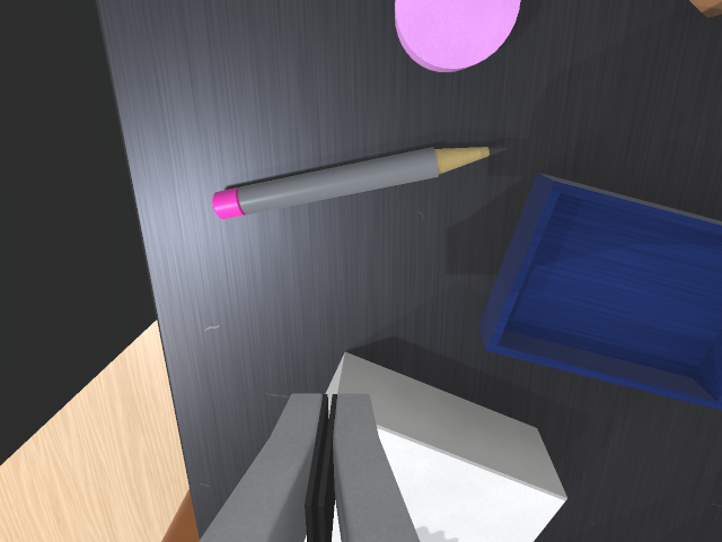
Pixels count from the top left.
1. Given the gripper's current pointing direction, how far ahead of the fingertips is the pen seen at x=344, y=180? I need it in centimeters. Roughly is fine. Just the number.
7
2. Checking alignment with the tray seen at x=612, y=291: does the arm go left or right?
right
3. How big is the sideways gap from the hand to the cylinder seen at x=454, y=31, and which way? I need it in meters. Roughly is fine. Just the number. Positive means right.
+0.03
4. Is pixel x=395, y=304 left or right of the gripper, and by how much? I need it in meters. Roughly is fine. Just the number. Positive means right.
+0.02
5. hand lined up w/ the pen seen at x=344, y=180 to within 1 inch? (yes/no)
No
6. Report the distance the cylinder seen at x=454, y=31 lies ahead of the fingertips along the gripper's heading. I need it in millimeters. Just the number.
56
